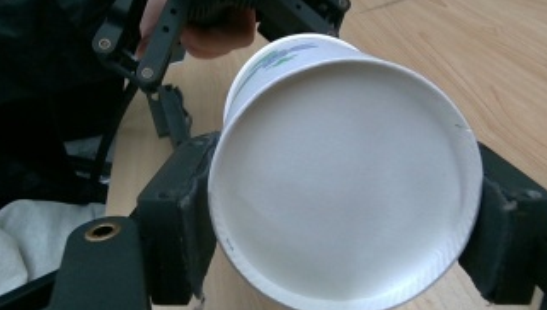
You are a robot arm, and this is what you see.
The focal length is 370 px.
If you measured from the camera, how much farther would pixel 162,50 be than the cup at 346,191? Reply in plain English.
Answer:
Pixel 162,50 sits 0.109 m further back.
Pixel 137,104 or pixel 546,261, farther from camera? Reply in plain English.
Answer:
It would be pixel 137,104.
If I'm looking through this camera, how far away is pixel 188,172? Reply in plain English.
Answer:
Somewhere near 0.077 m.
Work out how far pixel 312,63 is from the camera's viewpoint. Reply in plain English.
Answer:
Approximately 0.067 m.
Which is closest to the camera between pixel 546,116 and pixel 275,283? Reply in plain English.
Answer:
Should be pixel 275,283.
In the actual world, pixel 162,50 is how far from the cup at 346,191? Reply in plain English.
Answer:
Approximately 0.141 m.
